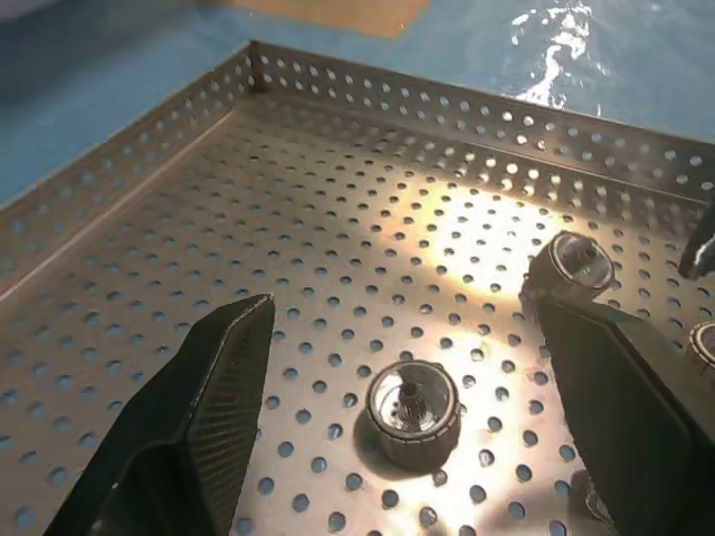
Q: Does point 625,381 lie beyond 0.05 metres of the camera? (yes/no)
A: yes
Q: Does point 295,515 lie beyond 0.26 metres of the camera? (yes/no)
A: no
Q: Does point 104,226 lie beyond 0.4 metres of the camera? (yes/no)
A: no
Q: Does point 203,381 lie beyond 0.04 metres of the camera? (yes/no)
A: yes
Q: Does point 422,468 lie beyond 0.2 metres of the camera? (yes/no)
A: no
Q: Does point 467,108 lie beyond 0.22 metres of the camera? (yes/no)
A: yes
